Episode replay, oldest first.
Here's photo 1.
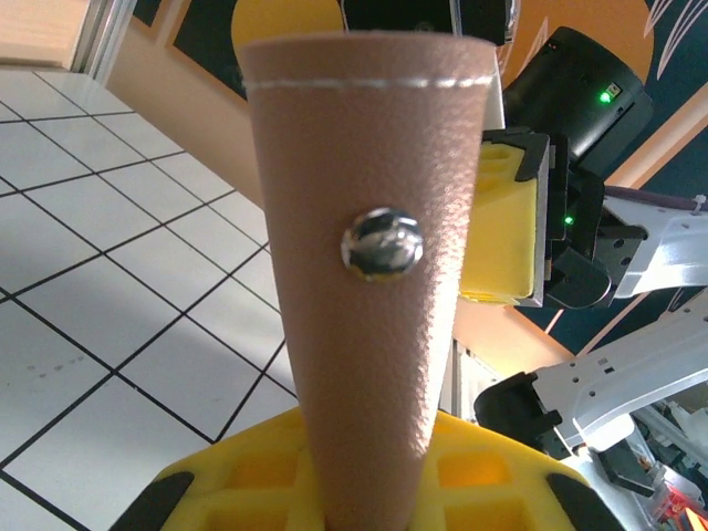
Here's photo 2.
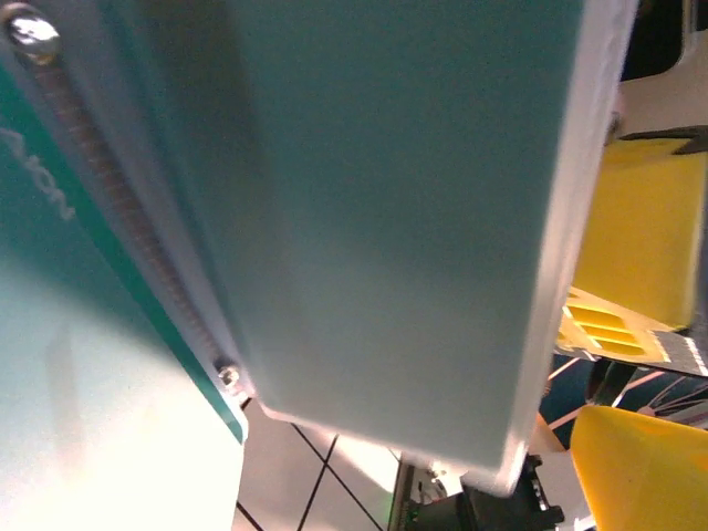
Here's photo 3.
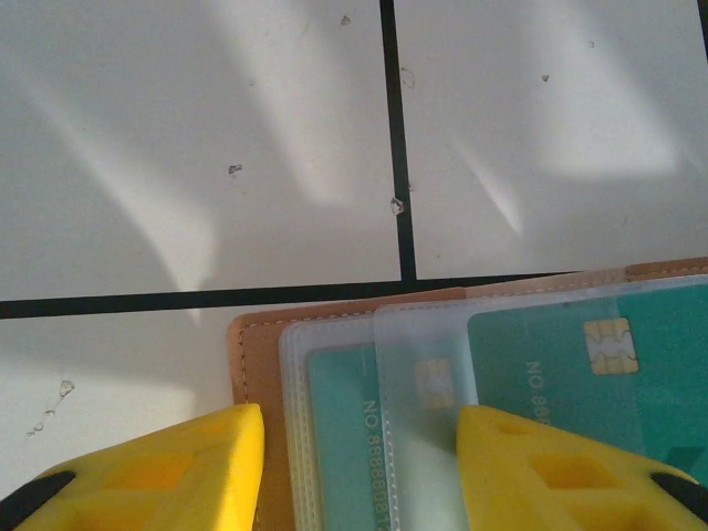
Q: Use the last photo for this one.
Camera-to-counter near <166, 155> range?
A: 105 mm
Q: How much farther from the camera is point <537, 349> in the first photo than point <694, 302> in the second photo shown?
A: 671 mm
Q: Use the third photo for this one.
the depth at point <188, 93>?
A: 107 mm
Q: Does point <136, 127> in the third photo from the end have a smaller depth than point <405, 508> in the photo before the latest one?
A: no
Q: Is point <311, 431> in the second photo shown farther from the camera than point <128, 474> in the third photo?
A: yes
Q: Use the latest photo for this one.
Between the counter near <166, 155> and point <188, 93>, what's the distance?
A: 17 mm
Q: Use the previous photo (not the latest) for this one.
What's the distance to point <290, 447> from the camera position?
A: 389 mm
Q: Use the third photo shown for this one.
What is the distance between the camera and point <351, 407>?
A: 90 mm
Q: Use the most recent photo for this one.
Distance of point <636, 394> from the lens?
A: 94 mm
